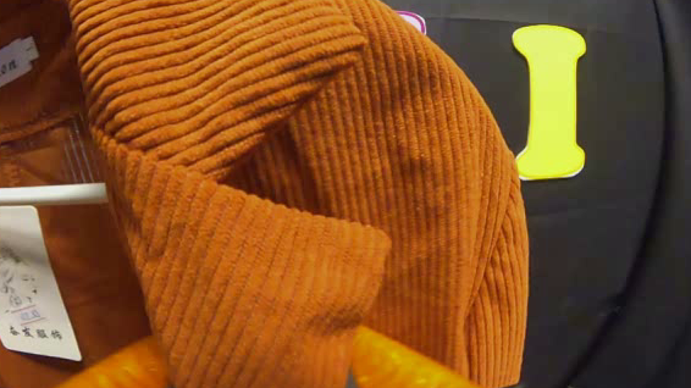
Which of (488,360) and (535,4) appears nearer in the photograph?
(488,360)

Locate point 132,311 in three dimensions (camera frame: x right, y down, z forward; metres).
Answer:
(-0.082, 0.058, 0.136)

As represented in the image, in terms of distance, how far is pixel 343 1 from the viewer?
0.092 m

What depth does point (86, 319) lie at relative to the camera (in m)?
0.133

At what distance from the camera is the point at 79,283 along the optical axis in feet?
0.425

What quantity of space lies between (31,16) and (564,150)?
730 mm

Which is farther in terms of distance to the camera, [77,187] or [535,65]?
[535,65]

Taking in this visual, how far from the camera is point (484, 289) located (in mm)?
124

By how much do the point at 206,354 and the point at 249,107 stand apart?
6.7 cm

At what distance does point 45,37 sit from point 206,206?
0.101 meters

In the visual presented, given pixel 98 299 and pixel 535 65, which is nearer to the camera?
pixel 98 299

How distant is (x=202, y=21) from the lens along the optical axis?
81 mm

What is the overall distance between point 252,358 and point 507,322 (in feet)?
0.303

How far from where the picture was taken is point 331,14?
8.8 cm

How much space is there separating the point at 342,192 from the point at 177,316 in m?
0.053

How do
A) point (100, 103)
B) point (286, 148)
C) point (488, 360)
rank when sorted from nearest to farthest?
point (100, 103)
point (286, 148)
point (488, 360)

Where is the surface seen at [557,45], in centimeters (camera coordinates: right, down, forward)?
(39.3, -26.9, 57.7)

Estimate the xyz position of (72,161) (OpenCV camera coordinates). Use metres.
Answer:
(-0.098, -0.011, 0.116)

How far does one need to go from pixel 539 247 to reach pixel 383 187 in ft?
2.194

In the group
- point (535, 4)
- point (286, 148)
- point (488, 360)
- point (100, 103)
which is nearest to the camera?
point (100, 103)

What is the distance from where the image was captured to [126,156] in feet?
0.258

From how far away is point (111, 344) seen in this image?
0.451 ft

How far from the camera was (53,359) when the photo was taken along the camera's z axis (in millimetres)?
134
